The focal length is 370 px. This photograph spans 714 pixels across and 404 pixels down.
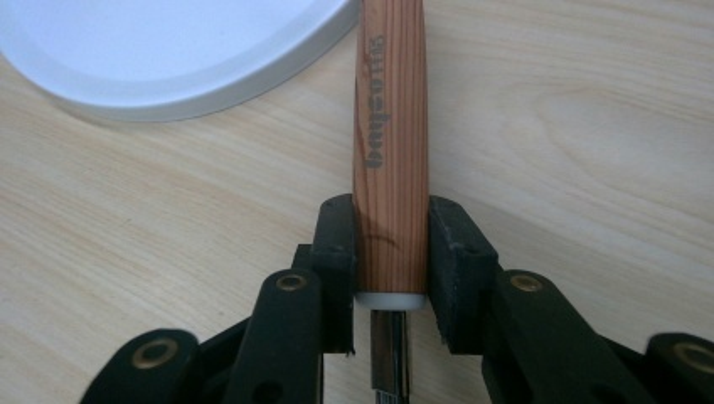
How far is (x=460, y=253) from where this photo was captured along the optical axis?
7.0 cm

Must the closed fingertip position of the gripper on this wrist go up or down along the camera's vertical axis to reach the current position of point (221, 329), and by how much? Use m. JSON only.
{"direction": "down", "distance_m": 0.038}

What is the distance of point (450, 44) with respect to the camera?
0.132 m

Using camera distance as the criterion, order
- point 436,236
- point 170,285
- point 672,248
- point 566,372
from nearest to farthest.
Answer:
1. point 566,372
2. point 436,236
3. point 672,248
4. point 170,285

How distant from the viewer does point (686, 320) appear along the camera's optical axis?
0.101 m

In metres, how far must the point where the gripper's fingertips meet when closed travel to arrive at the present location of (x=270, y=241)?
0.044

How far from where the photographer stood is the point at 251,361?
0.167 feet

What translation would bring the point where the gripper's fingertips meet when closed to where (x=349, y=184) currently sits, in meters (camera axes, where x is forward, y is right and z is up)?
(0.016, -0.011, 0.013)

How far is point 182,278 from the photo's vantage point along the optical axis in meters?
0.134

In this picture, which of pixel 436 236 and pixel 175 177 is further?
pixel 175 177

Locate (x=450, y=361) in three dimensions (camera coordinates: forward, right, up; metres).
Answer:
(0.110, 0.028, -0.048)

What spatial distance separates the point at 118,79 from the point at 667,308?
205 millimetres

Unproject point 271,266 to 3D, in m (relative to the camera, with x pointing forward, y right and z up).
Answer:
(0.128, -0.029, -0.023)

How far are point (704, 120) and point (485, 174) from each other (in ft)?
0.215

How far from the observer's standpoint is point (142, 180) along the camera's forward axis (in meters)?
0.147

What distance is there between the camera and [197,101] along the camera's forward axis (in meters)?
0.139

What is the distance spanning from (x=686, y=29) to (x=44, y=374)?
254 mm

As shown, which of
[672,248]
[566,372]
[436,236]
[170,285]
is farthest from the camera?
[170,285]

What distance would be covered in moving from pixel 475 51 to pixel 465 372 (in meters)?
0.107

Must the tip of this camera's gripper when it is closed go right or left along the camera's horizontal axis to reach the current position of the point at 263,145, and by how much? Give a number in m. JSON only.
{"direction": "left", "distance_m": 0.044}

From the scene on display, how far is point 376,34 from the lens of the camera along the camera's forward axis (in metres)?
0.089

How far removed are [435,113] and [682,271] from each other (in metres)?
0.086

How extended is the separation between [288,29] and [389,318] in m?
0.108

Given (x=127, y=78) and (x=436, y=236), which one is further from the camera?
(x=127, y=78)

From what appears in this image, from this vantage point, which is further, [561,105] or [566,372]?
[561,105]

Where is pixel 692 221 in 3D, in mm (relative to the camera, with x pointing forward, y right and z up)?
(105, 97, -6)

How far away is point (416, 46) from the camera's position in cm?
8.8
